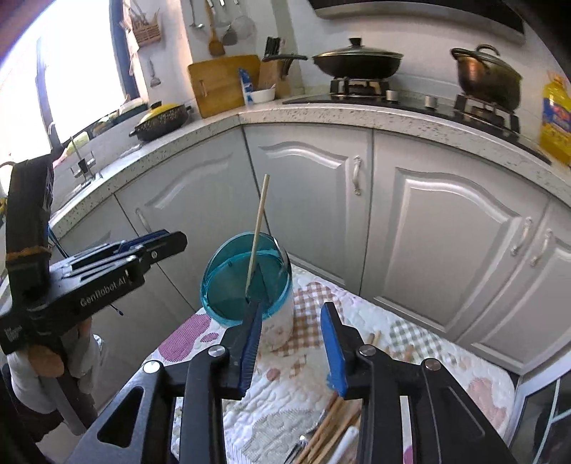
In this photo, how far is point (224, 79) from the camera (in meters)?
0.733

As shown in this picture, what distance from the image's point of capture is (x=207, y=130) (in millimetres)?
550

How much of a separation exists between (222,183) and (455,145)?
68.5cm

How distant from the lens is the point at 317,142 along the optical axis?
0.530m

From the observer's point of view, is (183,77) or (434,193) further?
(183,77)

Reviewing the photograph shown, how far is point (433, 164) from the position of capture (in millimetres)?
364

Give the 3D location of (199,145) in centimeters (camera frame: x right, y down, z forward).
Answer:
(-26.8, -32.6, 57.2)

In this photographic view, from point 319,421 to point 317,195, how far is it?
59.5cm

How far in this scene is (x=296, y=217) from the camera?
803 millimetres

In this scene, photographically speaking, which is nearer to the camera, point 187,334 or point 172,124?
point 187,334

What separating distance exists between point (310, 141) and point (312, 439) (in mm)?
638

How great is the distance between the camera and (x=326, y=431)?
0.212 meters

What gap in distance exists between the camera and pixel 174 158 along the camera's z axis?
1.735 feet

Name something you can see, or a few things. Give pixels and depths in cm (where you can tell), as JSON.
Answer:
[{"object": "wok", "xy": [357, 62]}, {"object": "oil bottle", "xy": [557, 118]}, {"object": "speckled counter", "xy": [321, 111], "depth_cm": 43.4}, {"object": "blue translucent cup", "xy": [246, 282], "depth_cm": 29.6}, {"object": "quilted patchwork cloth", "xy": [314, 364], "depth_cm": 29.2}, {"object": "pot", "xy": [485, 77]}]

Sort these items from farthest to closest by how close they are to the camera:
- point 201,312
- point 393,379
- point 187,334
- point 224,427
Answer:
point 201,312 > point 187,334 > point 224,427 > point 393,379

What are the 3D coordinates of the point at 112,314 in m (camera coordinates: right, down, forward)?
(-0.556, 0.195, 0.511)

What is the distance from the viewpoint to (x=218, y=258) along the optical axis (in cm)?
29.8

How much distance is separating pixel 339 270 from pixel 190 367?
31.65 inches
